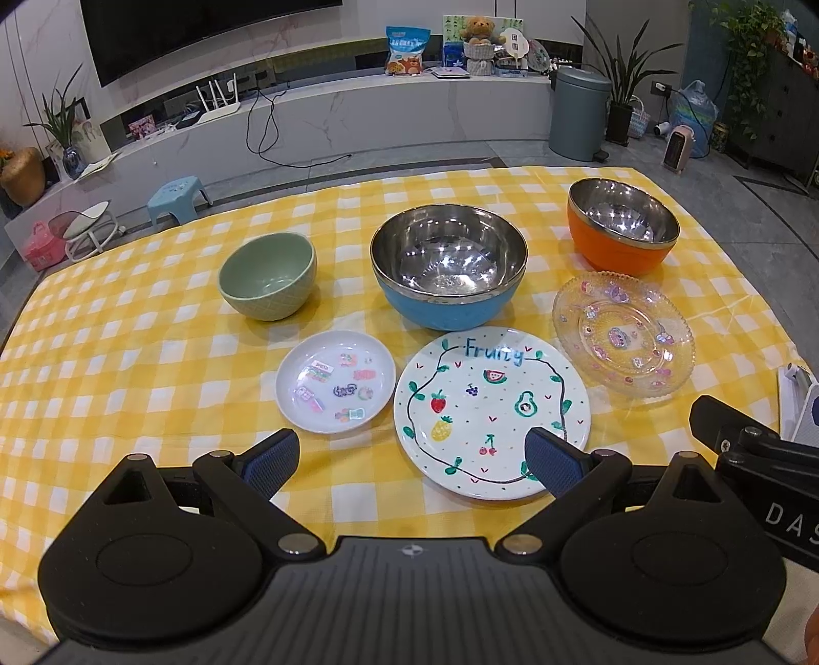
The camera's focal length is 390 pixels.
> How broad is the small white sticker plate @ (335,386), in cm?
Approximately 10.1cm.
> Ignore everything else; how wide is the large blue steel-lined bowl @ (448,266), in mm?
I'd put it at 125mm.
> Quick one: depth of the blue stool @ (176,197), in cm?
The camera is 117.1cm from the blue stool @ (176,197).
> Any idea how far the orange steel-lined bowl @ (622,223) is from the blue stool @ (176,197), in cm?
Roughly 143.8cm.
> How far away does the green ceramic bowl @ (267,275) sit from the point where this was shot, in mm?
The camera is 378mm from the green ceramic bowl @ (267,275).
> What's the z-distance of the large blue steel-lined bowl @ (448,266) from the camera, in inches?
Roughly 13.9in from the viewpoint.
